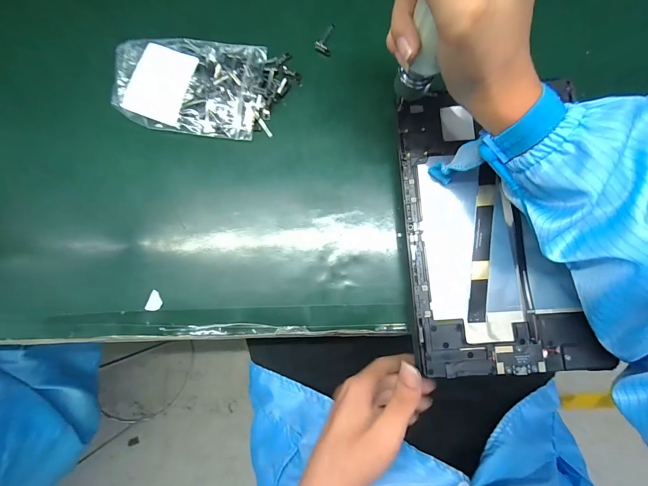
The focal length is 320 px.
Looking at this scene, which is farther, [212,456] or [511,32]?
[212,456]

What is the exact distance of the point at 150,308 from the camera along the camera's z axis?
29.3 cm

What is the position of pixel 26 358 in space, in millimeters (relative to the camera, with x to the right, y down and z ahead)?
(-432, 168, 462)

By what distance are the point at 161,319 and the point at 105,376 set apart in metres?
0.814

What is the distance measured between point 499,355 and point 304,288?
167 millimetres

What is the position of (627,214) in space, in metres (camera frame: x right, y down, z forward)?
(0.175, -0.016, 0.183)

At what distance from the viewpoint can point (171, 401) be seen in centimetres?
97.8

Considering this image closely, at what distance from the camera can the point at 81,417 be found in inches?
22.24

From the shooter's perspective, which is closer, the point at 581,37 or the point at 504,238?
the point at 504,238

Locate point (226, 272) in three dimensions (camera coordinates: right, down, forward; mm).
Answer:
(-91, 28, 298)

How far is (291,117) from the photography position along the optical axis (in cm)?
31.3

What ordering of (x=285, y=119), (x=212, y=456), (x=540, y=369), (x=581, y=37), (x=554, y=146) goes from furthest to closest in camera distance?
(x=212, y=456)
(x=581, y=37)
(x=285, y=119)
(x=540, y=369)
(x=554, y=146)

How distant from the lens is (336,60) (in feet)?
1.038

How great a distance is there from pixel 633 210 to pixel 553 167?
4.7 cm

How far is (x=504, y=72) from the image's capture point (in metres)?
0.184

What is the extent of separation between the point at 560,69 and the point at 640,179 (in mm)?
735

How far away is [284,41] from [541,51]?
721mm

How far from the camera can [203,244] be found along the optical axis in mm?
300

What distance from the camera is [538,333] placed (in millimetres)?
250

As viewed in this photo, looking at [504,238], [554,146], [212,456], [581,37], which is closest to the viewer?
[554,146]

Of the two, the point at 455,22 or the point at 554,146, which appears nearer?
the point at 455,22

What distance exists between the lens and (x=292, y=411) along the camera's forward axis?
0.420 metres

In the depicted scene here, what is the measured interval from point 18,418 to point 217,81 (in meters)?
0.537
